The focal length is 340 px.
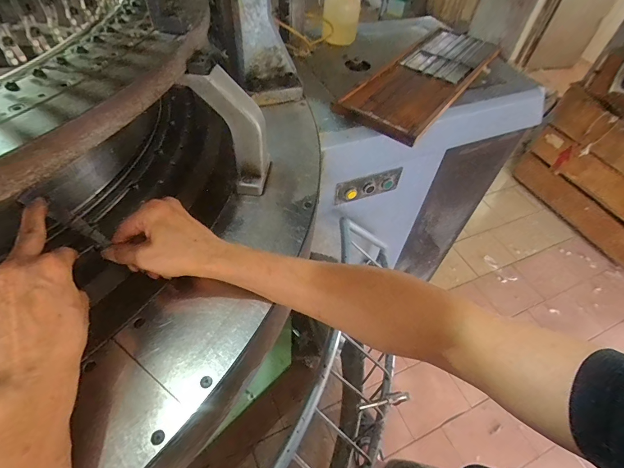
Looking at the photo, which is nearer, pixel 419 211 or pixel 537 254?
pixel 419 211

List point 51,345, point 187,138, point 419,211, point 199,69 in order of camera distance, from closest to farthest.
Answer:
point 51,345 → point 199,69 → point 187,138 → point 419,211

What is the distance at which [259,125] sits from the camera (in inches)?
16.93

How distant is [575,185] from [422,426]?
1719 mm

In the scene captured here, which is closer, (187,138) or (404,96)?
(187,138)

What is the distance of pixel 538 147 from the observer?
2.232 meters

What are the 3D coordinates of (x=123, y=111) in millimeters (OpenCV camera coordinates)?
(-164, -107, 294)

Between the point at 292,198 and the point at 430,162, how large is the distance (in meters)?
0.464

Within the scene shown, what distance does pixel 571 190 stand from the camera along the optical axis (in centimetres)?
209.6

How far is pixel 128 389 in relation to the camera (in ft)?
1.045

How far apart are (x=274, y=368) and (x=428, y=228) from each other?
72.9cm

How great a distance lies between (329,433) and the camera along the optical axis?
53.39 inches

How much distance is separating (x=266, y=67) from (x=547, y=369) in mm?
619

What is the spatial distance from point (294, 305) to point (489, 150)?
2.379 ft

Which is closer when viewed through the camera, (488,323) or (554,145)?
(488,323)

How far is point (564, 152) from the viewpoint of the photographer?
2059 millimetres

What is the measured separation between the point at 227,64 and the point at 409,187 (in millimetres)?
497

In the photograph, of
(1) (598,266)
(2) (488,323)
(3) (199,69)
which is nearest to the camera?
(2) (488,323)

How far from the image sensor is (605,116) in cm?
171.4

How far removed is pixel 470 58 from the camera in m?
0.802

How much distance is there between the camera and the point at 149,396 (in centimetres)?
31.4

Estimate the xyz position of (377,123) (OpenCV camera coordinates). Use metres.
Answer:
(0.116, -0.195, 0.598)

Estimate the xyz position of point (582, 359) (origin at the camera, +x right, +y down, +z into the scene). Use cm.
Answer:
(20.2, 9.3, 25.4)
